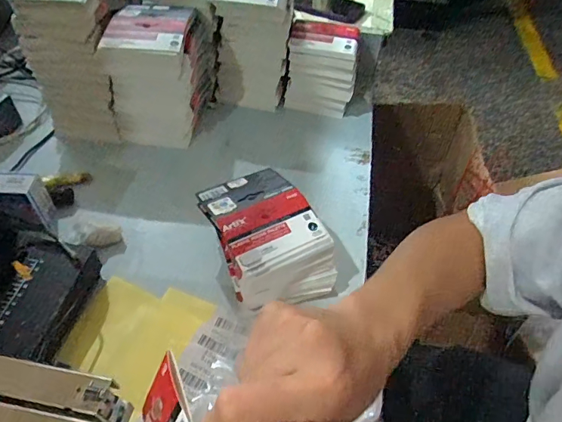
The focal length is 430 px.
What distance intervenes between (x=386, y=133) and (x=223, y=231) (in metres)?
0.661

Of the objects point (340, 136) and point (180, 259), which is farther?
point (340, 136)

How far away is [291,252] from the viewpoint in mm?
439

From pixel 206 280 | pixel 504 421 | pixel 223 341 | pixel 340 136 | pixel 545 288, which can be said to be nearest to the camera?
pixel 545 288

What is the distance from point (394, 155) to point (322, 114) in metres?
0.416

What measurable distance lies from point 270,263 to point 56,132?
0.406 meters

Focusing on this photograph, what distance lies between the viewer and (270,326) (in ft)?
0.705

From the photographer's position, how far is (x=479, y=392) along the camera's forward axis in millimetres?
386

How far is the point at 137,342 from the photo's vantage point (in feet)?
1.484

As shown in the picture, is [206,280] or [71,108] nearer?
[206,280]

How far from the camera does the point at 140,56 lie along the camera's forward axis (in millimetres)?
534

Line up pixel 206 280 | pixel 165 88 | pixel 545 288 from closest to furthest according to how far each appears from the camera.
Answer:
1. pixel 545 288
2. pixel 206 280
3. pixel 165 88

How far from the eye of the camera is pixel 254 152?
0.634 m

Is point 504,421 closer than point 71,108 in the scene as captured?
Yes

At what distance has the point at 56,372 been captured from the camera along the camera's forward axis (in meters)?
0.311

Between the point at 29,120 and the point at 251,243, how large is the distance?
1.538ft

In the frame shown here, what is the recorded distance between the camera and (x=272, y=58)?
25.83 inches

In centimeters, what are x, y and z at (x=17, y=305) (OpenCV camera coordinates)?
(-25.8, 9.3, 41.8)

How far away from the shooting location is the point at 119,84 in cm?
56.9

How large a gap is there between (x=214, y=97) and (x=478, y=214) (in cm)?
49.2

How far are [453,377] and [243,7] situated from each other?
0.526 meters

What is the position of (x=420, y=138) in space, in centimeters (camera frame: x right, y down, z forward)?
(33.6, -17.4, 102.8)

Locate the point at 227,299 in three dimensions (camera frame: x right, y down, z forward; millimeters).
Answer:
(-60, 99, 477)
